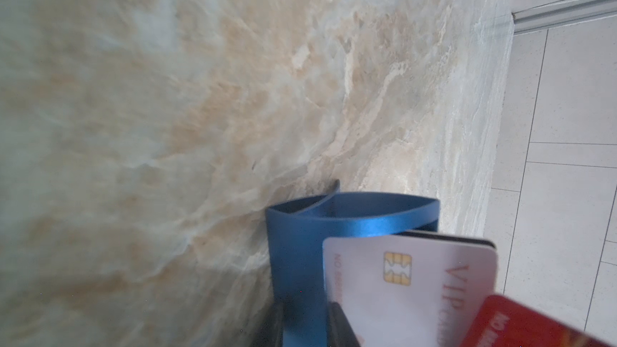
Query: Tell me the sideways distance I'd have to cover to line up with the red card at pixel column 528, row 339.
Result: 6.8 centimetres right
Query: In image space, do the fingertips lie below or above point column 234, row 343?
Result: above
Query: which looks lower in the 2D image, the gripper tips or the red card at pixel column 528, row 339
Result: the red card at pixel column 528, row 339
